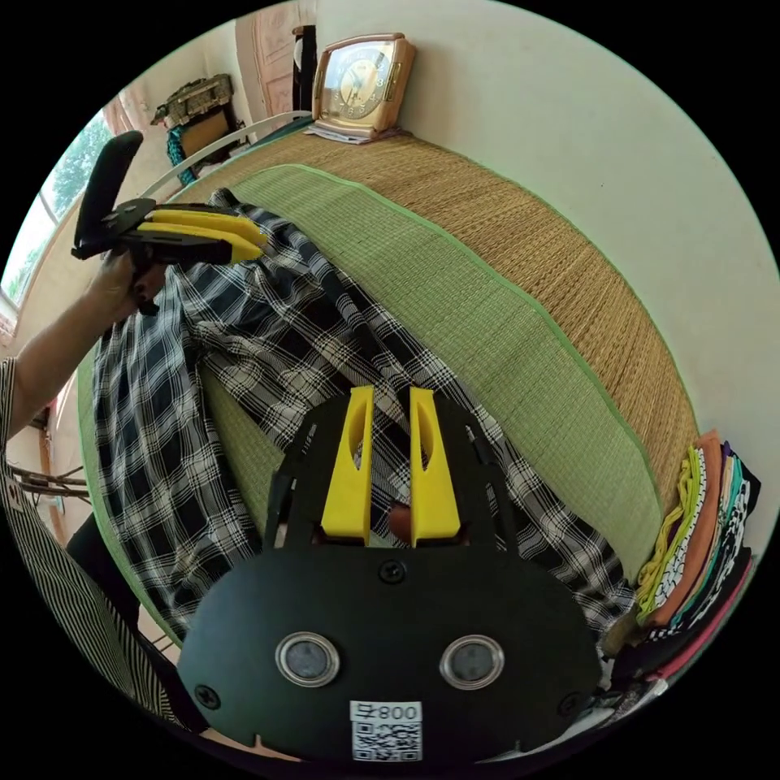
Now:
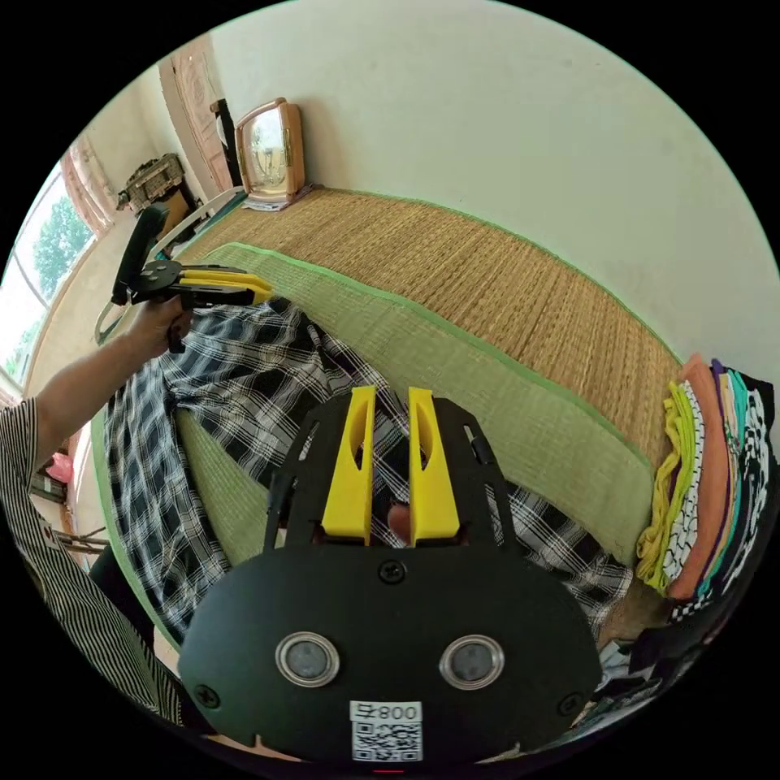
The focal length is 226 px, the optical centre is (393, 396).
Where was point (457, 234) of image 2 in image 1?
[568, 244]
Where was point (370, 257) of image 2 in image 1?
[489, 233]
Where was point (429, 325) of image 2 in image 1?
[554, 340]
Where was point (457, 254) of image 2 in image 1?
[571, 268]
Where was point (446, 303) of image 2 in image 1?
[567, 320]
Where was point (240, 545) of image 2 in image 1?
hidden
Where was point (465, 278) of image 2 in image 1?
[580, 297]
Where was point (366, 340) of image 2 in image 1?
[496, 337]
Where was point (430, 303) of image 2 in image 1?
[554, 315]
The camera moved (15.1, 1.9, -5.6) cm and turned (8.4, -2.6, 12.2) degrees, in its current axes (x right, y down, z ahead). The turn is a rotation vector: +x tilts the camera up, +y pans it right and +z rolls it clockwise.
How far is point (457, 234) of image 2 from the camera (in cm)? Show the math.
Same point in image 1: (568, 244)
Lens distortion: too large to triangulate
Estimated depth ≈ 37.4 cm
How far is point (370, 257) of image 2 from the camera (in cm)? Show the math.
Same point in image 1: (489, 233)
Lens distortion: too large to triangulate
Estimated depth ≈ 36.6 cm
